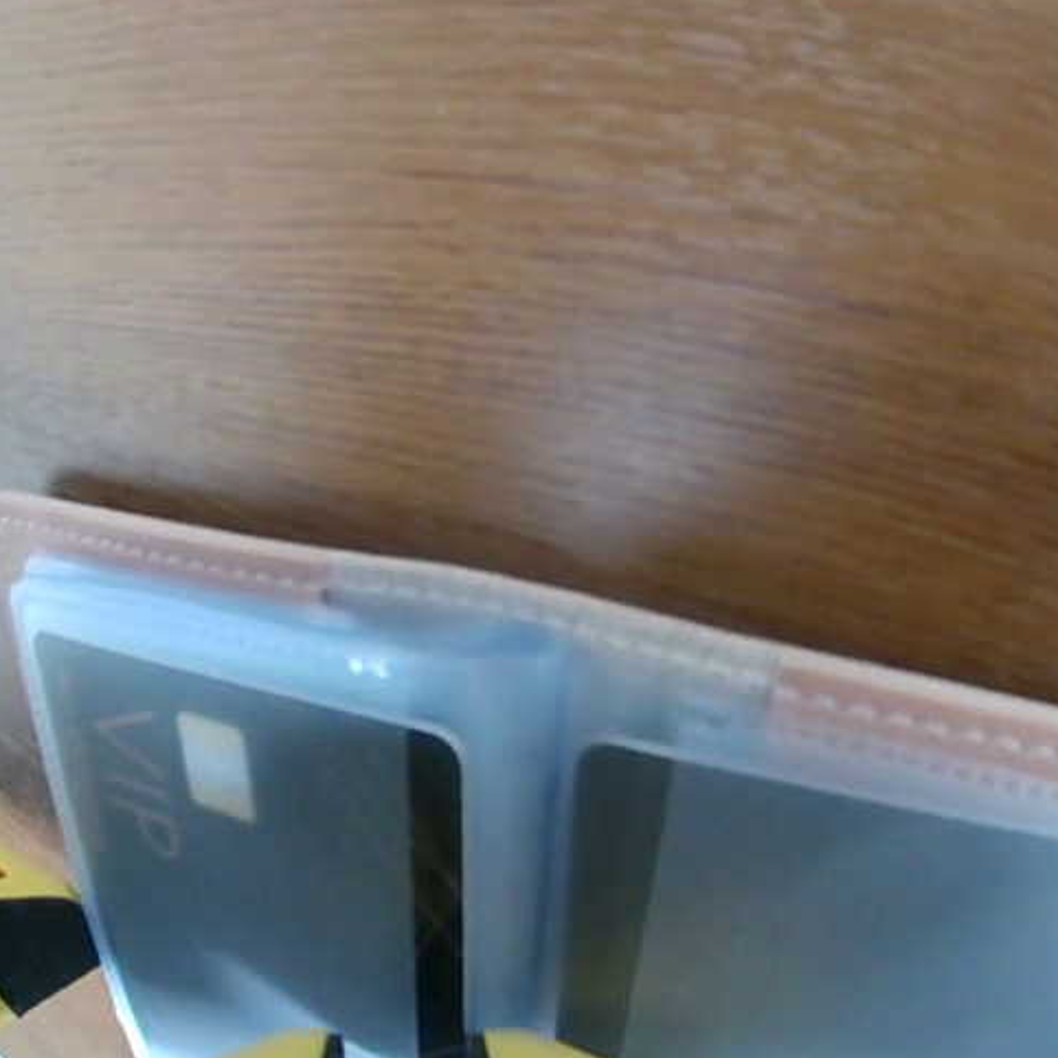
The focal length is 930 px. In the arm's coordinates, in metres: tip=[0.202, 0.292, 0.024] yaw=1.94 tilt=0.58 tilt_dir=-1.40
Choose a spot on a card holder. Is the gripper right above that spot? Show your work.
Card holder: at (958, 931)
Spot straight below the gripper: (452, 1042)
Offset right in the picture ≈ 0.045 m
Offset up in the picture ≈ 0.027 m
Picture right, in the arm's axes = (cos(yaw), sin(yaw)) = (cos(1.94), sin(1.94)) = (-0.361, 0.933)
Picture up, in the arm's axes = (-sin(yaw), cos(yaw)) = (-0.933, -0.361)
Move = offset right × picture right + offset up × picture up = 0.045 × (-0.361, 0.933) + 0.027 × (-0.933, -0.361) = (-0.041, 0.032) m
Goal = tip + move = (0.202, 0.292) + (-0.041, 0.032) = (0.161, 0.324) m
Length of the move = √((-0.041)² + 0.032²) = 0.052 m
Lined up (within 0.02 m)? 0.052 ≥ 0.02, so no
